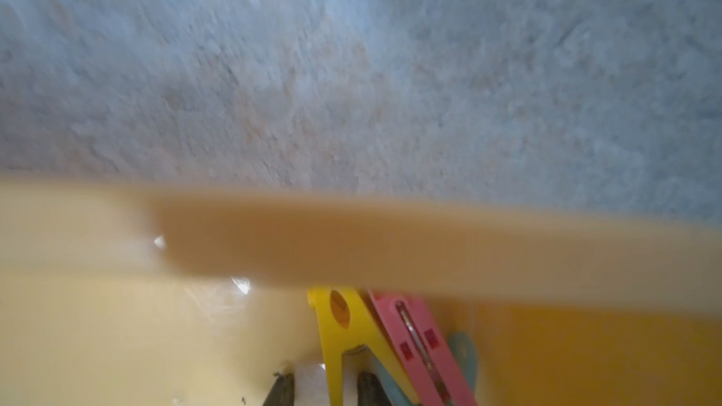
**Question:** Are my finger tips less than 1.6 cm off from the red clothespin at column 427, row 352?
**Answer:** no

**Question:** vertical distance from gripper axis to the yellow clothespin at column 344, row 331 (end-effector frame)?
**Answer:** 2.5 cm up

